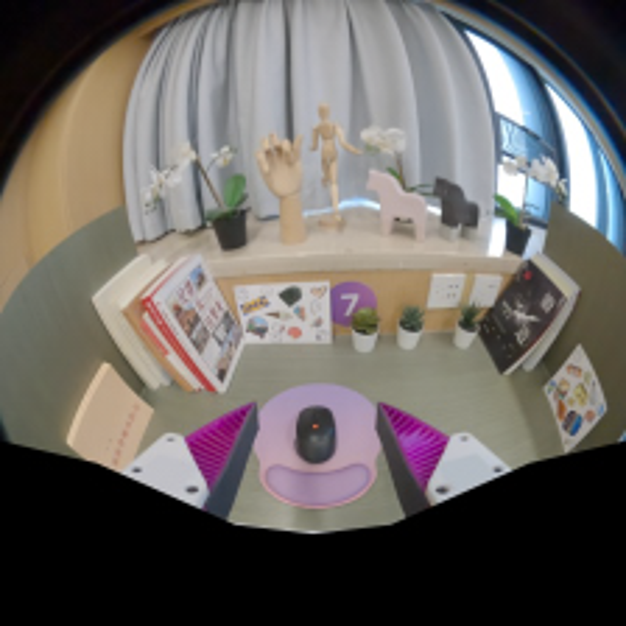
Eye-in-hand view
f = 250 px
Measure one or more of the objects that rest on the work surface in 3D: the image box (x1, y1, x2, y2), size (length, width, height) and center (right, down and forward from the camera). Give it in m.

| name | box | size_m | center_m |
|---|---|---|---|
| small potted succulent | [352, 307, 380, 352] | [0.054, 0.038, 0.093] | [0.114, 0.044, 0.528] |

